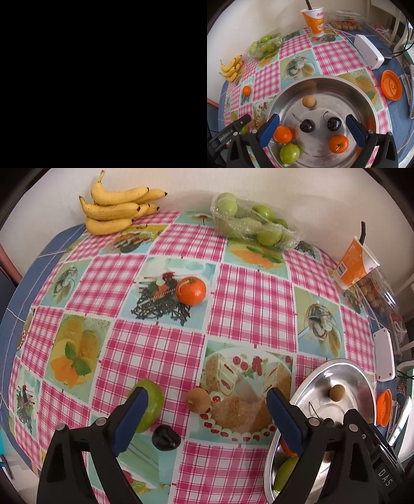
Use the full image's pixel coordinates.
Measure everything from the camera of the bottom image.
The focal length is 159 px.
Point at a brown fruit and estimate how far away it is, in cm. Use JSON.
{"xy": [197, 400], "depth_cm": 14.4}
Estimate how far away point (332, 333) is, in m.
0.203
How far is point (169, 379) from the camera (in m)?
0.169
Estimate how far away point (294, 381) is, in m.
0.176
